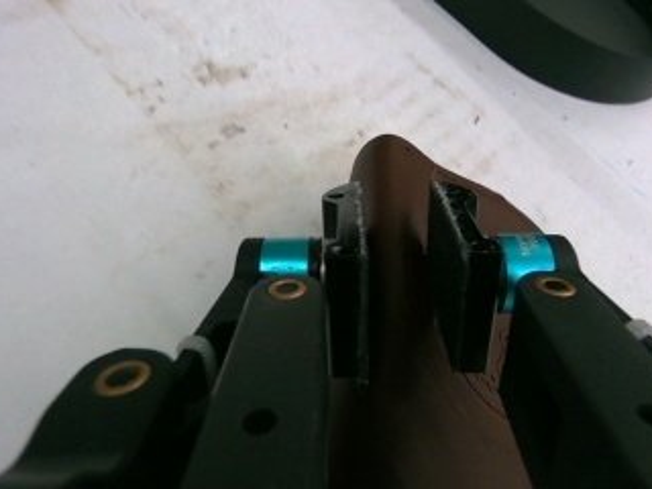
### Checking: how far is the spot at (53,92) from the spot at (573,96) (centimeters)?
23.4 centimeters

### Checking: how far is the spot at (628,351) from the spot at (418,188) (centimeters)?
9.7 centimeters

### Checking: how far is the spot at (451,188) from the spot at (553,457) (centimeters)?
6.2 centimeters

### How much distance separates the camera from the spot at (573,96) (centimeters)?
22.0 centimeters

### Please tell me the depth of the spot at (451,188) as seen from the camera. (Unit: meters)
0.104 meters

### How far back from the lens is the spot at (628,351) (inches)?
2.3 inches

